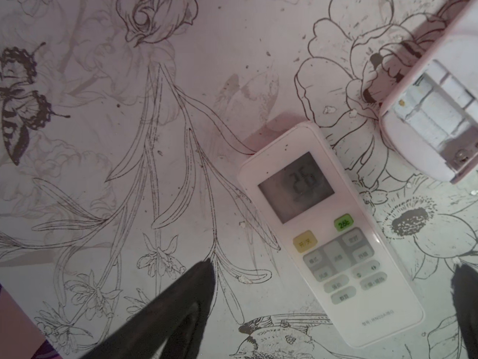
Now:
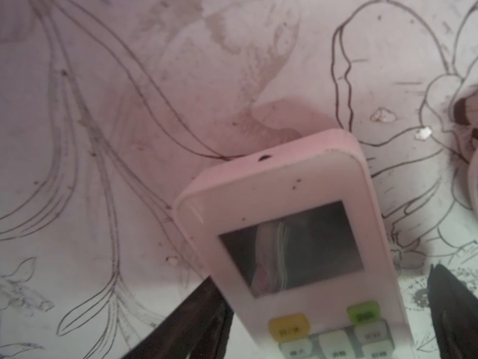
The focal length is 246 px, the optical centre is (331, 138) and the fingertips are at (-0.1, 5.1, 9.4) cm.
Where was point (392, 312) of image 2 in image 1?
[361, 221]
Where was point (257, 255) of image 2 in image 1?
[278, 194]
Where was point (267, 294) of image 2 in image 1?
[288, 220]
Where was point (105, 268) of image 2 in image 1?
[210, 236]
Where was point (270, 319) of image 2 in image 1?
[293, 237]
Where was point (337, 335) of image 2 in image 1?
[333, 244]
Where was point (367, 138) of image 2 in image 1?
[325, 123]
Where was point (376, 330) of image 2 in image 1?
[354, 234]
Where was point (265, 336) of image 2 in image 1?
[294, 251]
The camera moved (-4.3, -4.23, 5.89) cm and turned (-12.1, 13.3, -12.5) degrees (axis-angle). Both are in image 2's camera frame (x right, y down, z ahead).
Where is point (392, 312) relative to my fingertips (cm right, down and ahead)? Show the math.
Same point in image 1: (361, 221)
Lens distortion: small
Without the rotation = (361, 221) rotated by (12.1, -13.3, 12.5) degrees = (291, 165)
Parallax in y = 165 - 312 = -147 px
Pixels from centre = 165 - 138 = 27 px
Depth = (focal length * move down - pixels from centre * move ahead) / parallax = (246 * (-4.23) - 27 * 5.89) / (-147) = (-1040.58 - 159.03) / (-147) = -1199.61 / (-147) = 8.2 cm
Right of the camera: about 2.0 cm
Down from the camera: about 5.4 cm
Offset = (right, down, depth) - fingertips = (2.0, 5.4, 8.2) - (-0.1, 5.1, 9.4) = (2.1, 0.3, -1.2) cm
Between the fingers? maybe
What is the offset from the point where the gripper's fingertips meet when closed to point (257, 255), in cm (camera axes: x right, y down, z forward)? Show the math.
Same point in image 1: (278, 194)
Lens distortion: small
Without the rotation = (278, 194) rotated by (12.1, -13.3, 12.5) degrees = (210, 124)
Parallax in y = 124 - 255 = -131 px
Pixels from centre = 124 - 138 = -14 px
Depth = (focal length * move down - pixels from centre * move ahead) / parallax = (246 * (-4.23) - (-14) * 5.89) / (-131) = (-1040.58 - (-82.46)) / (-131) = -958.12 / (-131) = 7.3 cm
Right of the camera: about -2.2 cm
Down from the camera: about 3.3 cm
Offset = (right, down, depth) - fingertips = (-2.2, 3.3, 7.3) - (-0.1, 5.1, 9.4) = (-2.1, -1.8, -2.1) cm
Between the fingers? no
